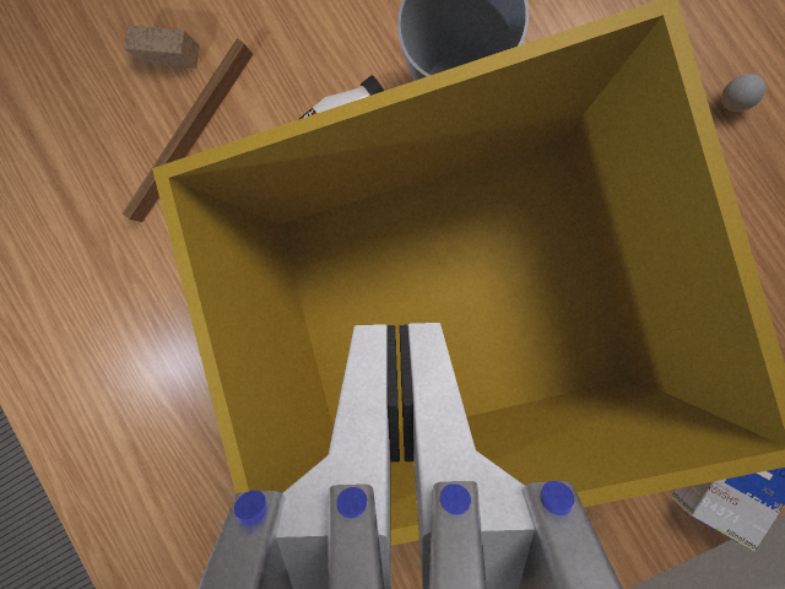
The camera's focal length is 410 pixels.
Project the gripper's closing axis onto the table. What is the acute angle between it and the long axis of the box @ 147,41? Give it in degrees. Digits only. 11
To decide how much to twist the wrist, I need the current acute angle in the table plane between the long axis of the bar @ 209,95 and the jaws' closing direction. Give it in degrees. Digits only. 52
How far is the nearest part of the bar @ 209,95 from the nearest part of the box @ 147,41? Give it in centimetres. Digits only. 3.5
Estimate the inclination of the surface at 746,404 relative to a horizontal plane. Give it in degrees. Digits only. 90
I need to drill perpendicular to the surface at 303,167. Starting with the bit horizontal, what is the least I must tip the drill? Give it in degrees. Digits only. 0
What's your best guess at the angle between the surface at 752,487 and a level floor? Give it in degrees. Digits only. 0
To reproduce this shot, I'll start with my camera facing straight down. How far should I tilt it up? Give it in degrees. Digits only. 7
